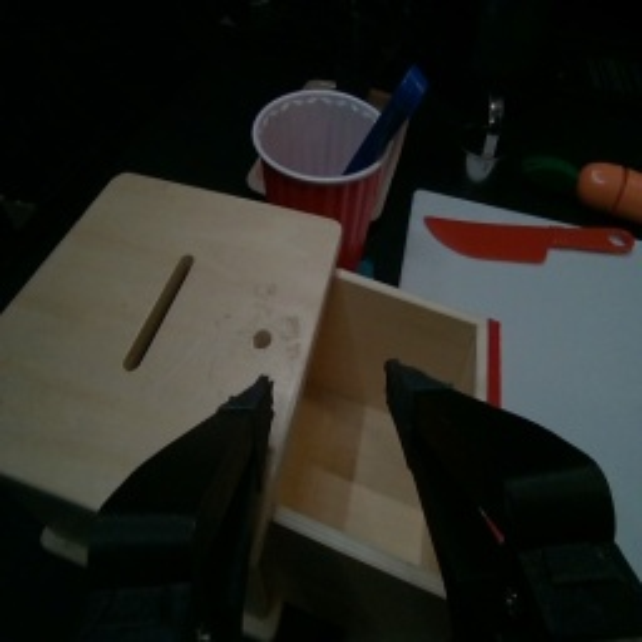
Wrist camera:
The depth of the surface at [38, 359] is 6.4 inches.
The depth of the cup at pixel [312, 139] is 11.8 inches.
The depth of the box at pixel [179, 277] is 7.5 inches.
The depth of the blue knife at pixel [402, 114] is 8.0 inches.
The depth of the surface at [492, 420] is 3.7 inches.
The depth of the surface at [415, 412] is 4.6 inches.
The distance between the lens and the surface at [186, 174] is 15.9 inches.
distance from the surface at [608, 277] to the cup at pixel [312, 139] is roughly 10.4 inches
